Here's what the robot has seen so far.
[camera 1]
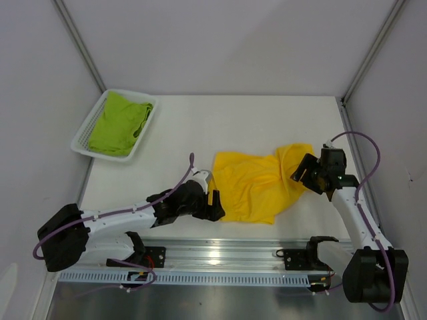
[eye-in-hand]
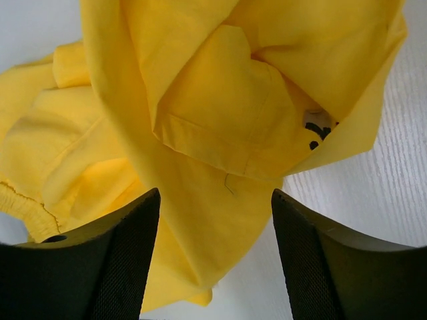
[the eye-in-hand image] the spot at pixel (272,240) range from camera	10.1 in
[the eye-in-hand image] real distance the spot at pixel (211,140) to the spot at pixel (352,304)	6.1 in
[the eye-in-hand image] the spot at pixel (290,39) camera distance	7.0 in
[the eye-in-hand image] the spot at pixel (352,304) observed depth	2.5 in
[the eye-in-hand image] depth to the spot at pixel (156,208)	5.3 in
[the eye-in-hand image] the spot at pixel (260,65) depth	7.4 in
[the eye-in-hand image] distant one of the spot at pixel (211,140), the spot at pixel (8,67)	the spot at pixel (8,67)
